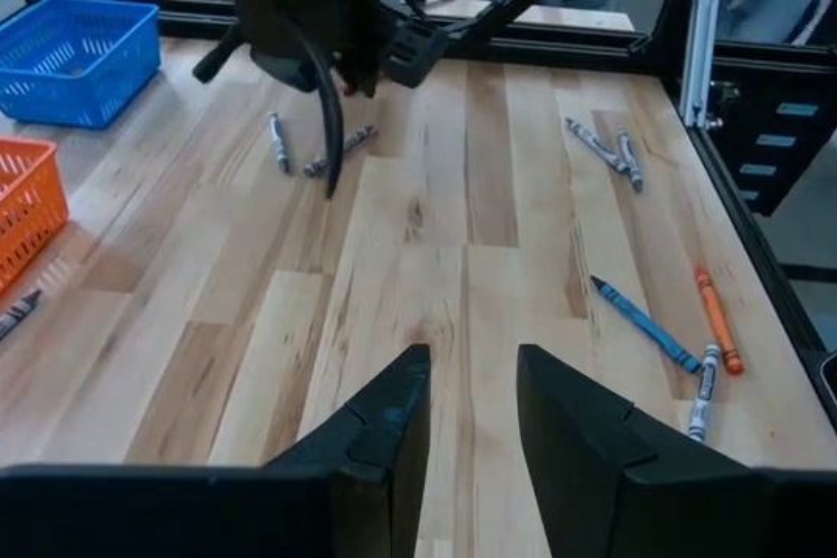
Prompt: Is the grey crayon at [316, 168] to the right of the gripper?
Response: no

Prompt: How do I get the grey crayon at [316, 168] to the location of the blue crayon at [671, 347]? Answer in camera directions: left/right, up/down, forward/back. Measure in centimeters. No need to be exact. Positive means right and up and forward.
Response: [+25, -14, -10]

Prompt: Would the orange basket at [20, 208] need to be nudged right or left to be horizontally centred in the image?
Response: right

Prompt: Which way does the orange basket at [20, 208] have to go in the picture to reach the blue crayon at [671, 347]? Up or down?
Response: down

